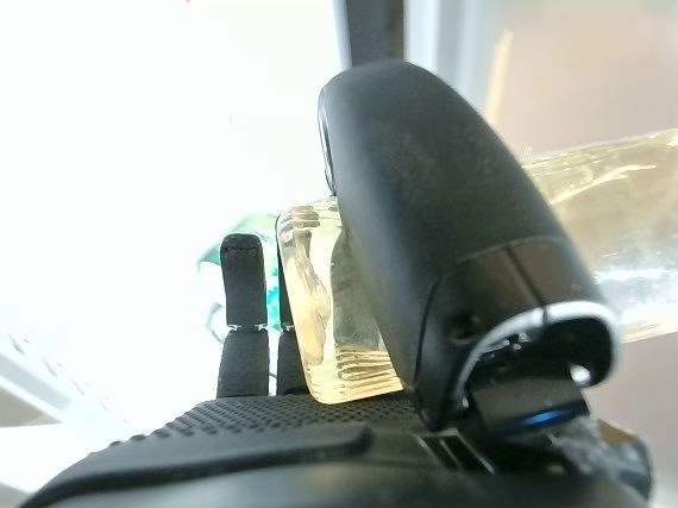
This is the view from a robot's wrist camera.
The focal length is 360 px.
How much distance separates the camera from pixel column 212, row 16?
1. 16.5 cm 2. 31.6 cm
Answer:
2
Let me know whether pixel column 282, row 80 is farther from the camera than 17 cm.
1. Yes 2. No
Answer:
1
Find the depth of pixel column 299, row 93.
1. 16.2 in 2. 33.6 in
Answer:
1
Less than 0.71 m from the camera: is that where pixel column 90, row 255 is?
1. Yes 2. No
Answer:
1
